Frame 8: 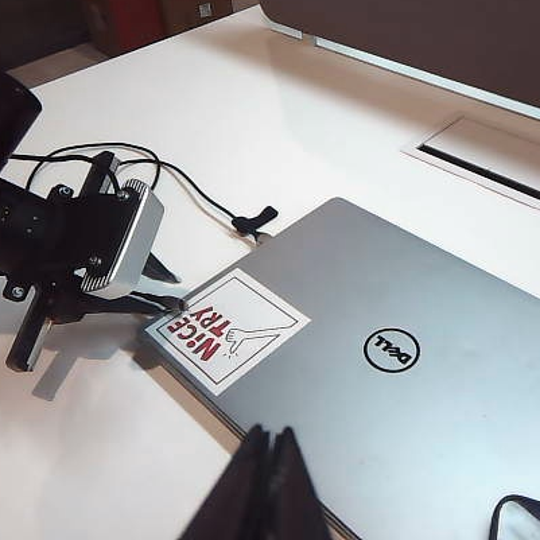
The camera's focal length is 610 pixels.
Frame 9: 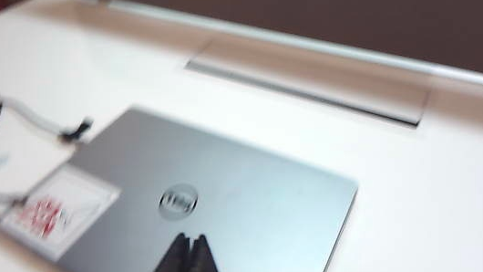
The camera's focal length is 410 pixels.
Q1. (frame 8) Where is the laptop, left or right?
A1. Right

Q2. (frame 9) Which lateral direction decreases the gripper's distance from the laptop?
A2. Left

